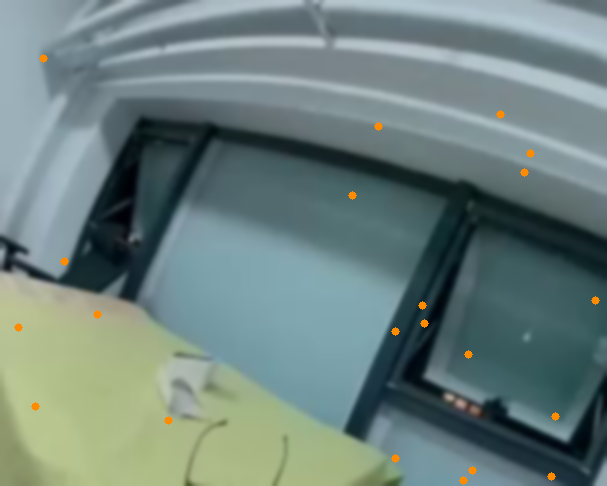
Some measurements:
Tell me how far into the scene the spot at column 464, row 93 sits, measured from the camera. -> about 1.23 meters
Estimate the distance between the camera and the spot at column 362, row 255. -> about 1.60 meters
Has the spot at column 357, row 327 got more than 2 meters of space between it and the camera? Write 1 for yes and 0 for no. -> 0
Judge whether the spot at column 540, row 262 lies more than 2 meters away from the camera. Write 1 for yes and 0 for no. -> 0
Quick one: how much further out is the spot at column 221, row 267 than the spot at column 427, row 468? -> about 0.94 meters
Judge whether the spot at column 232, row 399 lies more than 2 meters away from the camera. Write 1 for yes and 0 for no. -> 0
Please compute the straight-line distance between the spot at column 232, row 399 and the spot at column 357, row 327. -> about 0.66 meters
